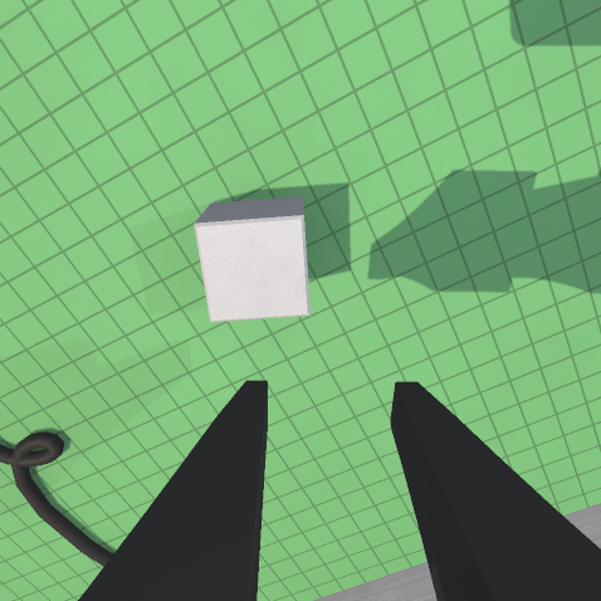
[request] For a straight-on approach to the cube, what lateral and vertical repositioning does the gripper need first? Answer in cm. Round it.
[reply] left 2; up 2
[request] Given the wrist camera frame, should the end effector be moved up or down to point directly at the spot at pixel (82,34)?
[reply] up
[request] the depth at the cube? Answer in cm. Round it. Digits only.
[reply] 13
